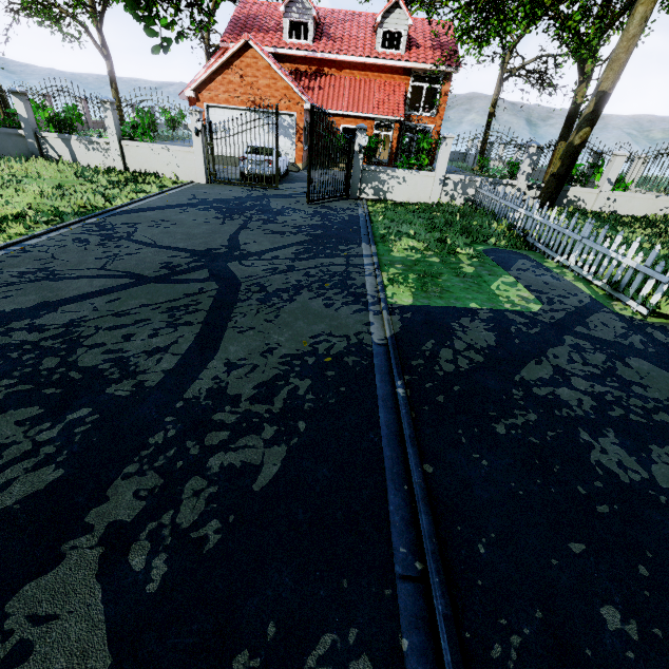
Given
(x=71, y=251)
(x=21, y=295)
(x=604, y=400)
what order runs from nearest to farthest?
1. (x=604, y=400)
2. (x=21, y=295)
3. (x=71, y=251)

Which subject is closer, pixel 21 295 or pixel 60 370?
pixel 60 370

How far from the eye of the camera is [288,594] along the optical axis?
6.81 feet

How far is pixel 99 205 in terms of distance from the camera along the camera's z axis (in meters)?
9.16

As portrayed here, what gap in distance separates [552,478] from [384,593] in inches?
69.8

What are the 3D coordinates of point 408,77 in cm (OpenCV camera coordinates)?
(500, -1724, 2260)

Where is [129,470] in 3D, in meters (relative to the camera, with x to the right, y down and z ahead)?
(-1.63, 1.07, 2.68)

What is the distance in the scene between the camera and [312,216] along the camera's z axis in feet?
34.4

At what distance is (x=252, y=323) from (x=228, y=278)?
5.45 feet

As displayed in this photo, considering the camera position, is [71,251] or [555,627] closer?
[555,627]

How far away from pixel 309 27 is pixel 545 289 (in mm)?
24555

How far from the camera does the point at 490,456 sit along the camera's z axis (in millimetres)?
3086

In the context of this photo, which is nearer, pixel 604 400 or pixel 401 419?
pixel 401 419

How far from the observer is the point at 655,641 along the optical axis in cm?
199

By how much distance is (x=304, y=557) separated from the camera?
226cm

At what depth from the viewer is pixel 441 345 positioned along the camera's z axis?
4.65 meters

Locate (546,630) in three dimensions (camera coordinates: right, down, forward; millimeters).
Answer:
(1260, 1761, 2019)

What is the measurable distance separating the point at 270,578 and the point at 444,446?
1832mm

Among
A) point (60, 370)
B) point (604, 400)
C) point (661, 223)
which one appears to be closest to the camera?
point (60, 370)

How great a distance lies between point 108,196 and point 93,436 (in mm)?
9842

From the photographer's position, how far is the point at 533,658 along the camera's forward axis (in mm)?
1910

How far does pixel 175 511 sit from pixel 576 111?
24333 mm

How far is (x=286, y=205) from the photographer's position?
1157 centimetres
